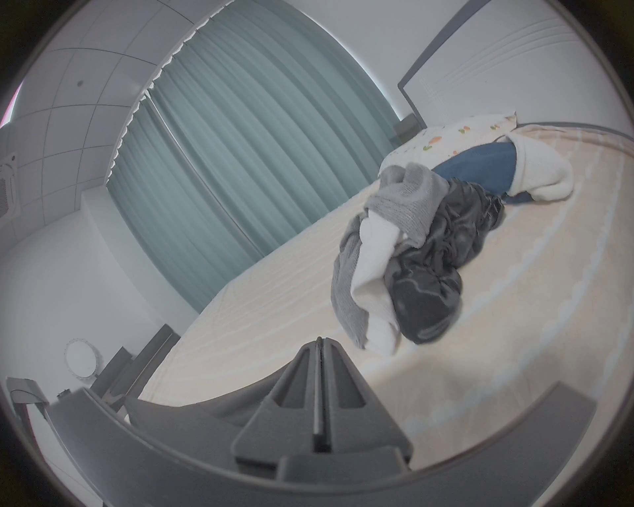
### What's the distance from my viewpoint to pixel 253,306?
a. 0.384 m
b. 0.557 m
b

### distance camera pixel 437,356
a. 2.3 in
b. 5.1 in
b

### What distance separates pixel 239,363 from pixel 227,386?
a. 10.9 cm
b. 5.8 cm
b

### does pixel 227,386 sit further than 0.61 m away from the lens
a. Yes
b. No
b

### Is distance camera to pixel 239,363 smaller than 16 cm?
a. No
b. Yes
a

